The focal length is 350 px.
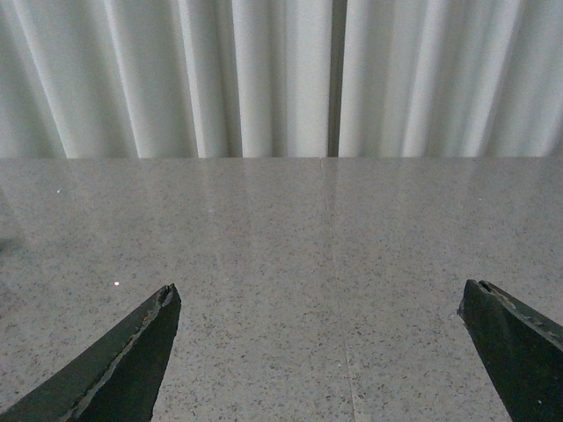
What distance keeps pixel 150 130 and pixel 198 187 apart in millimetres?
194

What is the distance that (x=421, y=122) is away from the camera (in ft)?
2.041

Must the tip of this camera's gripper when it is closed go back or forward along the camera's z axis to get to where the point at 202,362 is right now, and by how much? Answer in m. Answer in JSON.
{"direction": "forward", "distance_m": 0.164}

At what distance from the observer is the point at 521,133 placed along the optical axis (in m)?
0.641

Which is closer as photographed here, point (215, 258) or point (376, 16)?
point (215, 258)

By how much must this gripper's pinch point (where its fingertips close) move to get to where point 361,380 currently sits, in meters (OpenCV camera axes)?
(0.050, 0.096, 0.150)

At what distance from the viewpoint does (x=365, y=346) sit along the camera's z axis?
0.275m

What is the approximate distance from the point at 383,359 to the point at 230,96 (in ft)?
1.706

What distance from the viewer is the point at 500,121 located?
2.092 ft

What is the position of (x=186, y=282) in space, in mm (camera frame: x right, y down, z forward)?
(-94, 66, 344)

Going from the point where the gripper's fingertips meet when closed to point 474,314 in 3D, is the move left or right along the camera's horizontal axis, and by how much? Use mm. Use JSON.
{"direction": "right", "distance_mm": 45}

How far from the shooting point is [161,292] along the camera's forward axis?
91mm

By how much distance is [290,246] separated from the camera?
0.396 meters

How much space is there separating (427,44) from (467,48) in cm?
7.8

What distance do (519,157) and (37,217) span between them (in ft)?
2.543

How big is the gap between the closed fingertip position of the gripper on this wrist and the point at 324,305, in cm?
22.4

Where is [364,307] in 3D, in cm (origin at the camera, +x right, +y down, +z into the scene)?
(7.4, 8.3, 31.3)

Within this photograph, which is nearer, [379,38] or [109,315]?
[109,315]

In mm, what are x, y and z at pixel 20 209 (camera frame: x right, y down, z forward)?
(-359, -8, 477)

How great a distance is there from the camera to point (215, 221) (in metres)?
0.443

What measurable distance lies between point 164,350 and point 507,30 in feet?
2.209

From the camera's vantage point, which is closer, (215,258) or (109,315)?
(109,315)

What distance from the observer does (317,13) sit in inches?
20.88

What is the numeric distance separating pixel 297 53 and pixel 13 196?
489 millimetres

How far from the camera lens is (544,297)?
1.054 feet

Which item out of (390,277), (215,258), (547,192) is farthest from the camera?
(547,192)

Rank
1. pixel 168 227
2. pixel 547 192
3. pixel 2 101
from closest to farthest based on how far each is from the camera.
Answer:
pixel 168 227 < pixel 547 192 < pixel 2 101
